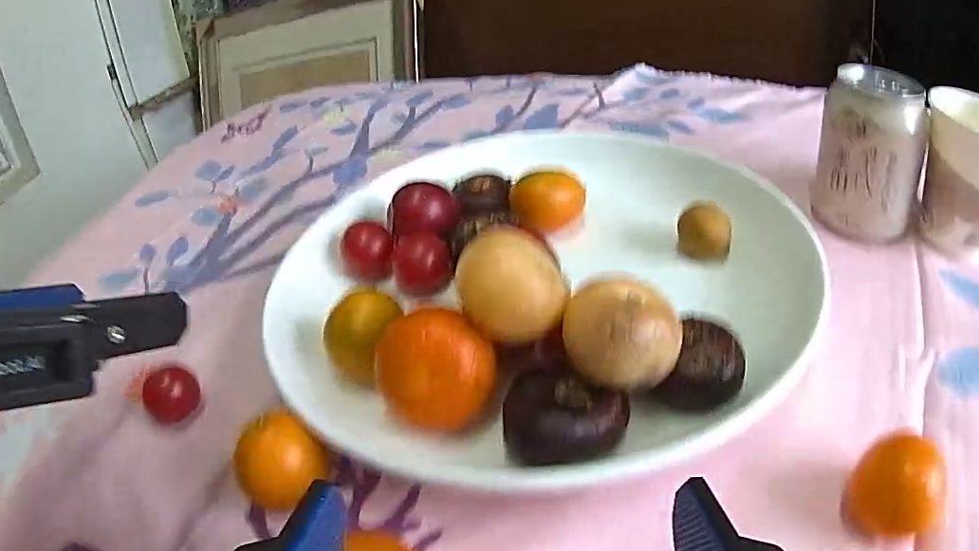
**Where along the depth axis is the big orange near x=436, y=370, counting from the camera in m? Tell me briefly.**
Depth: 0.197 metres.

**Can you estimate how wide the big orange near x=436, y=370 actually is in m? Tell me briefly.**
Somewhere near 0.046 metres.

